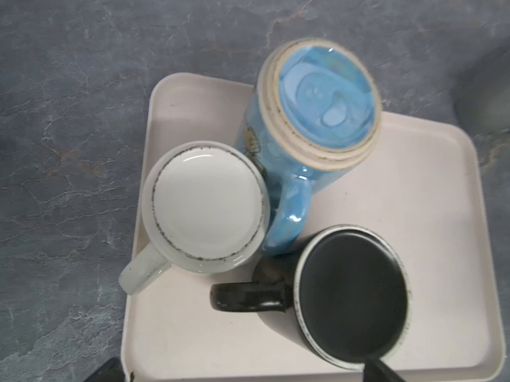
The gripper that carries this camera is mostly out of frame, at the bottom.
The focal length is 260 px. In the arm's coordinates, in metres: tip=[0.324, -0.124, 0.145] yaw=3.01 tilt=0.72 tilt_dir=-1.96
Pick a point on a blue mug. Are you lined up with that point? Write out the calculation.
Blue mug: pixel (307, 134)
Where the gripper would land if lowered straight down: (208, 321)
Offset right in the image ≈ 0.042 m
Offset up in the image ≈ 0.106 m
Image right, in the arm's axes = (cos(yaw), sin(yaw)) = (cos(3.01), sin(3.01)) = (-0.991, 0.131)
Image up, in the arm's axes = (-sin(yaw), cos(yaw)) = (-0.131, -0.991)
Move = offset right × image right + offset up × image up = 0.042 × (-0.991, 0.131) + 0.106 × (-0.131, -0.991) = (-0.056, -0.100) m
New position = tip + move = (0.324, -0.124) + (-0.056, -0.100) = (0.268, -0.224) m
Length of the move = √((-0.056)² + (-0.100)²) = 0.115 m
Lined up (within 0.02 m)? 0.115 ≥ 0.02, so no
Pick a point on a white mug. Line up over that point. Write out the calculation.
White mug: pixel (206, 212)
Where the gripper would land if lowered straight down: (208, 321)
Offset right in the image ≈ -0.011 m
Offset up in the image ≈ 0.070 m
Image right, in the arm's axes = (cos(yaw), sin(yaw)) = (cos(3.01), sin(3.01)) = (-0.991, 0.131)
Image up, in the arm's axes = (-sin(yaw), cos(yaw)) = (-0.131, -0.991)
Move = offset right × image right + offset up × image up = -0.011 × (-0.991, 0.131) + 0.070 × (-0.131, -0.991) = (0.002, -0.071) m
New position = tip + move = (0.324, -0.124) + (0.002, -0.071) = (0.326, -0.195) m
Length of the move = √(0.002² + (-0.071)²) = 0.071 m
Lined up already (within 0.02 m)? 0.071 ≥ 0.02, so no
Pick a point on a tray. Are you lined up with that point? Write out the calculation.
Tray: pixel (193, 351)
Where the gripper would land if lowered straight down: (208, 321)
Offset right in the image ≈ -0.012 m
Offset up in the image ≈ -0.023 m
Image right, in the arm's axes = (cos(yaw), sin(yaw)) = (cos(3.01), sin(3.01)) = (-0.991, 0.131)
Image up, in the arm's axes = (-sin(yaw), cos(yaw)) = (-0.131, -0.991)
Move = offset right × image right + offset up × image up = -0.012 × (-0.991, 0.131) + (-0.023) × (-0.131, -0.991) = (0.015, 0.021) m
New position = tip + move = (0.324, -0.124) + (0.015, 0.021) = (0.339, -0.103) m
Length of the move = √(0.015² + 0.021²) = 0.026 m
Lined up (within 0.02 m)? 0.026 ≥ 0.02, so no
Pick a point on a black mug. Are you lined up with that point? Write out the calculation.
Black mug: pixel (337, 283)
Where the gripper would land if lowered straight down: (208, 321)
Offset right in the image ≈ 0.068 m
Offset up in the image ≈ 0.029 m
Image right, in the arm's axes = (cos(yaw), sin(yaw)) = (cos(3.01), sin(3.01)) = (-0.991, 0.131)
Image up, in the arm's axes = (-sin(yaw), cos(yaw)) = (-0.131, -0.991)
Move = offset right × image right + offset up × image up = 0.068 × (-0.991, 0.131) + 0.029 × (-0.131, -0.991) = (-0.071, -0.020) m
New position = tip + move = (0.324, -0.124) + (-0.071, -0.020) = (0.253, -0.144) m
Length of the move = √((-0.071)² + (-0.020)²) = 0.074 m
Lined up (within 0.02 m)? 0.074 ≥ 0.02, so no
